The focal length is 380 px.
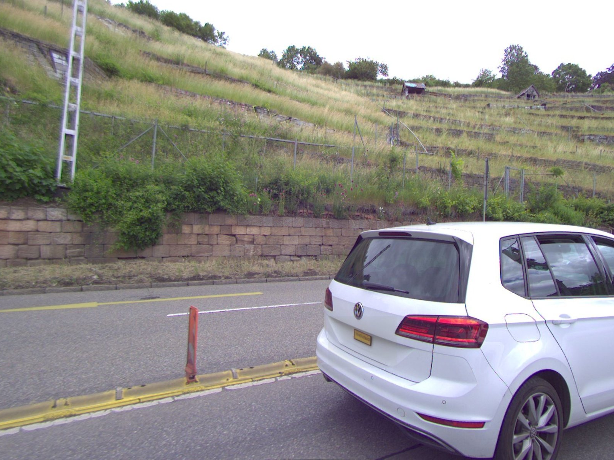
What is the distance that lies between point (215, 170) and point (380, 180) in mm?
7036

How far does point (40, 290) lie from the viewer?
320 inches

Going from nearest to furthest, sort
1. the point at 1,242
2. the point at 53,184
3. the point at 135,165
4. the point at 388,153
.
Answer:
the point at 1,242, the point at 53,184, the point at 135,165, the point at 388,153

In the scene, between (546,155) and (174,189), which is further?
(546,155)

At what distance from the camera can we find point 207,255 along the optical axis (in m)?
10.7

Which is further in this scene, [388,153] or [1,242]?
[388,153]

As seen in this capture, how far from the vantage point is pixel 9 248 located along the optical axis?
853 cm

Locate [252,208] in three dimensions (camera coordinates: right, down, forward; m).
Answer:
(-1.62, -0.61, 11.40)

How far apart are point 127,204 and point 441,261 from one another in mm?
9225

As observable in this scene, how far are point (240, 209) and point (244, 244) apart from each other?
1.00 metres

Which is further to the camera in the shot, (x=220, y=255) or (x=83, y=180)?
(x=220, y=255)

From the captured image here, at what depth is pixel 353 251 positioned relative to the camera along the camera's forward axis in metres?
2.03

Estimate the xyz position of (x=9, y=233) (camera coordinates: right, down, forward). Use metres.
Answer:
(-6.60, 0.07, 8.58)

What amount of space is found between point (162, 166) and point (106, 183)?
5.41 feet

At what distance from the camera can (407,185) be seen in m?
15.5

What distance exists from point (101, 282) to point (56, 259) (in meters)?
1.24

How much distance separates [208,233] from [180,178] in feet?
5.31

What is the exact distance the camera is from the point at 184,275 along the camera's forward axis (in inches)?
385

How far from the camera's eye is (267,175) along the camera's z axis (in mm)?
12907

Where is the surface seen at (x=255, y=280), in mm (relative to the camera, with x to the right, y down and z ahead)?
(-1412, 1325, 10322)

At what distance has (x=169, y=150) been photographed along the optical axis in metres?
11.7

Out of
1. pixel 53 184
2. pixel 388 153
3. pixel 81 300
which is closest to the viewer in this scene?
pixel 81 300

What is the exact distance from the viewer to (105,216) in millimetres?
9454
